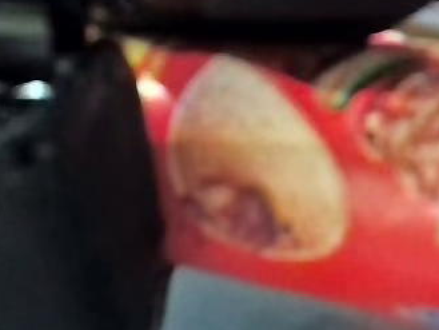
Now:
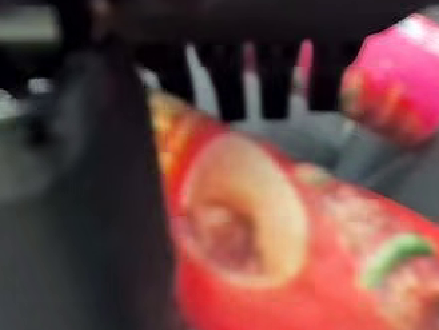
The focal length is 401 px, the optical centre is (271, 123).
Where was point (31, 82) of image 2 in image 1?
on the gripper
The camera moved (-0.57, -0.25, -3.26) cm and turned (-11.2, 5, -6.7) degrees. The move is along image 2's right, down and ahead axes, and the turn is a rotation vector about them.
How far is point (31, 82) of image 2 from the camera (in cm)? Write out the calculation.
Match in image 1: it moves with the camera, so can't triangulate
Estimated depth: about 5.8 cm
